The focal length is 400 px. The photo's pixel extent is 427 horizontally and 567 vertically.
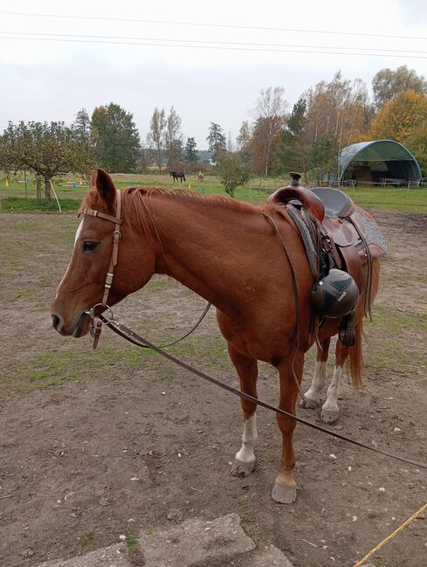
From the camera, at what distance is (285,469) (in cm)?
272

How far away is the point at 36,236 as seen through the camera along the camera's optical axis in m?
11.9

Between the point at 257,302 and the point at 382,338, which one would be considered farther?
the point at 382,338

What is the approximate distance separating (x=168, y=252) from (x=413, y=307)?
5.56m

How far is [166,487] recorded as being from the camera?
2.75 m

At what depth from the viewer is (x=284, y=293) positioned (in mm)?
2324

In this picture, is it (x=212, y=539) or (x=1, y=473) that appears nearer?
(x=212, y=539)

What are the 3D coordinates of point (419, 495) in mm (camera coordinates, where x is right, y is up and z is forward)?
(1399, -1441, 2713)

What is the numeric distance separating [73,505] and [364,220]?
336 centimetres

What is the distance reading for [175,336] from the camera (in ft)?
17.2

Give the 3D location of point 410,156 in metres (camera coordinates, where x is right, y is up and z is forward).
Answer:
(17.30, 11.10, 35.03)

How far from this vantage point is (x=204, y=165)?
5953cm

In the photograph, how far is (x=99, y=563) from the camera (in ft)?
6.91

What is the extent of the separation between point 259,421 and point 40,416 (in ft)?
6.33

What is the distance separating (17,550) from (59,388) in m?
1.84

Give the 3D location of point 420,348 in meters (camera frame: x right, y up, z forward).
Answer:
(2.58, -0.80, 4.97)

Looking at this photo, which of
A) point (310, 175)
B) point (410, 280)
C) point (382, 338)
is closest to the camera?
point (382, 338)

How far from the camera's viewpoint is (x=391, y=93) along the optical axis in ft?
179

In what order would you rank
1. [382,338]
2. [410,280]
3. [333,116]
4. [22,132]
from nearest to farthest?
[382,338] < [410,280] < [22,132] < [333,116]

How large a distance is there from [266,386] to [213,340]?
49.8 inches

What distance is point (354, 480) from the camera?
2.85 metres

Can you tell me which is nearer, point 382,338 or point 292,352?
point 292,352

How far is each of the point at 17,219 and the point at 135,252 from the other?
14.8m
